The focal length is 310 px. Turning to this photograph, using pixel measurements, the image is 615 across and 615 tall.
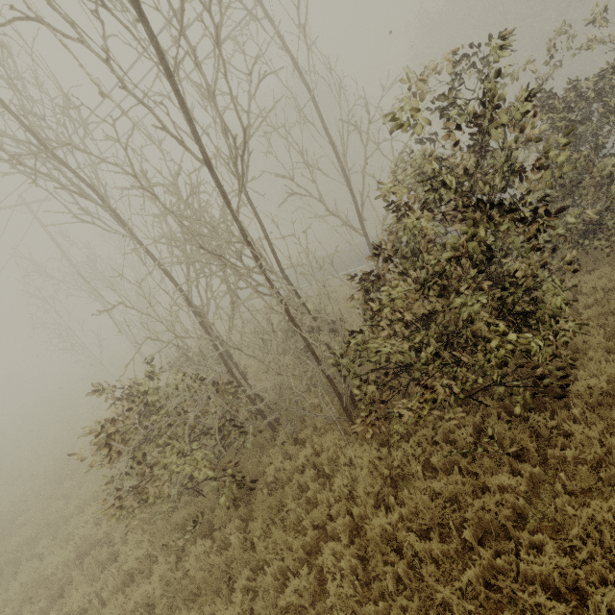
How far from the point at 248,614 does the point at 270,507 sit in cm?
162

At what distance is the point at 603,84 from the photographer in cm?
675

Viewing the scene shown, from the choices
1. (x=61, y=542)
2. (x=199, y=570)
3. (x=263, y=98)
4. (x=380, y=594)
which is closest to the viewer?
(x=380, y=594)

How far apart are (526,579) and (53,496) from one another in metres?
13.3

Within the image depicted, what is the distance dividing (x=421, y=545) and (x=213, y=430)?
4.12m

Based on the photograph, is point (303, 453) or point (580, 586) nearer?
point (580, 586)

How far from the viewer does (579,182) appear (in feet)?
20.8

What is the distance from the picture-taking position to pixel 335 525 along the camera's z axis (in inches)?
206

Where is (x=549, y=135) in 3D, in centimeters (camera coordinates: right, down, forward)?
(524, -372, 666)

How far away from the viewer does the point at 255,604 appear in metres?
4.85

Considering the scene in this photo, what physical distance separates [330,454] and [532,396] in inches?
155

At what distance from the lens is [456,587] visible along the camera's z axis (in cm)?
372

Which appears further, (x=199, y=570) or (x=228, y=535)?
(x=228, y=535)

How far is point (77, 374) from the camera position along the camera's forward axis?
28.9m

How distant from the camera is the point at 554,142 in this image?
7094 mm

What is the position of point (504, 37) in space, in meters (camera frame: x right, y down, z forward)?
(1.75, -2.39, 2.73)

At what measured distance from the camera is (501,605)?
12.2ft

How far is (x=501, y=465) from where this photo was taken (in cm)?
471

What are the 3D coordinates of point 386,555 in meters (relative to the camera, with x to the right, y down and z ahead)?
(1.18, 3.71, 4.59)

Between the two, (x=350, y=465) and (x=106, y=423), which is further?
(x=350, y=465)

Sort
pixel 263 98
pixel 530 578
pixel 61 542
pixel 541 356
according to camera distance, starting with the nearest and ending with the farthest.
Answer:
pixel 541 356 < pixel 530 578 < pixel 61 542 < pixel 263 98
